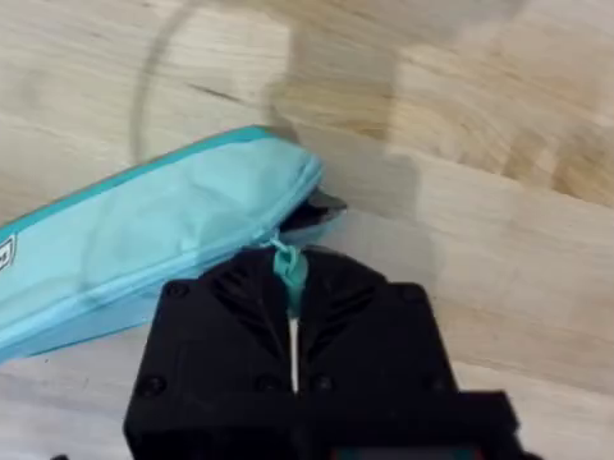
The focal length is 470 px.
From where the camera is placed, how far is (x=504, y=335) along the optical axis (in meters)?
0.342

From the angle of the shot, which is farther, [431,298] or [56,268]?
[431,298]

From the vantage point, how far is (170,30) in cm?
25.2

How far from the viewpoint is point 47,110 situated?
0.862ft

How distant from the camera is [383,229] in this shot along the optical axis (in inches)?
12.00

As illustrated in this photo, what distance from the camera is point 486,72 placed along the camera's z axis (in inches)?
10.78

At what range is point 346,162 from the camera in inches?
11.30

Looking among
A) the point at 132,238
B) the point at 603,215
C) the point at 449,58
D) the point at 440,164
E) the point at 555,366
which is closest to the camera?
the point at 132,238

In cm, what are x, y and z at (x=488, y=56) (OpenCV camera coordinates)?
(10.4, -10.0, 27.1)

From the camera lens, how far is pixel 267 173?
219 mm

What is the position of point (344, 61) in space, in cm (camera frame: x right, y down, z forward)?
(2.1, -9.6, 26.6)

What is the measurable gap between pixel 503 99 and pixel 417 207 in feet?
0.266

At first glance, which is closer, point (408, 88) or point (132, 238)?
point (132, 238)

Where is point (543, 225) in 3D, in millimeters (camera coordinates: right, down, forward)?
(155, -3, 313)

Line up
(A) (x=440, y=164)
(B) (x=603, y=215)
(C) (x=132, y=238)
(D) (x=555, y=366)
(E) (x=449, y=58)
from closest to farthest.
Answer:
1. (C) (x=132, y=238)
2. (E) (x=449, y=58)
3. (A) (x=440, y=164)
4. (B) (x=603, y=215)
5. (D) (x=555, y=366)

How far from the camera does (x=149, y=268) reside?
208 millimetres

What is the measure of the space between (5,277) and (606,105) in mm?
354

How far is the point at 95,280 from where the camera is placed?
0.717ft

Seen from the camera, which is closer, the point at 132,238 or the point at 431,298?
the point at 132,238

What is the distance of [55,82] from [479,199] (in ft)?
0.863

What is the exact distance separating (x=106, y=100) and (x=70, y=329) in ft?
0.423

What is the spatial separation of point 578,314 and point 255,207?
10.33 inches

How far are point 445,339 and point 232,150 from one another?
0.691 feet
